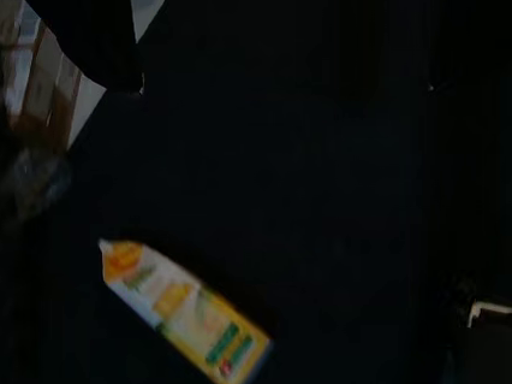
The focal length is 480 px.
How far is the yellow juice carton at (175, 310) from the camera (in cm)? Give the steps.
Real size ≈ 7.0 cm
Edges: (157, 331), (201, 281)
Size in pixels = √((201 - 157)² + (331 - 281)²) = 67 px
Distance = focal length · real size / size in pixels = 480 · 7.0 / 67 = 50.1 cm
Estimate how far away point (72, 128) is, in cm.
74.2
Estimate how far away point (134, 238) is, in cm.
64.5
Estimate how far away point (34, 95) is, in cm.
67.3
